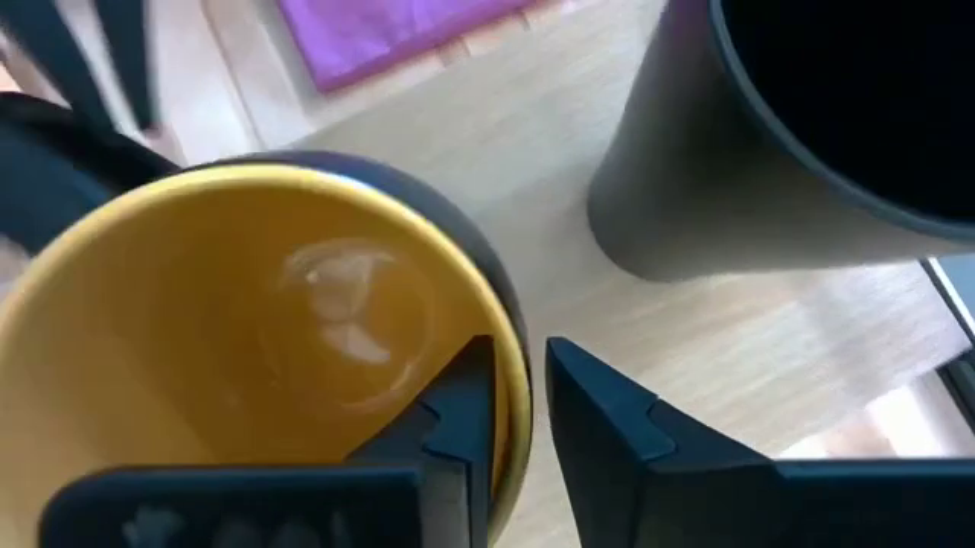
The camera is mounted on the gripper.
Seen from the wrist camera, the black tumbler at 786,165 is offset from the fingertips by 34 millimeters right.
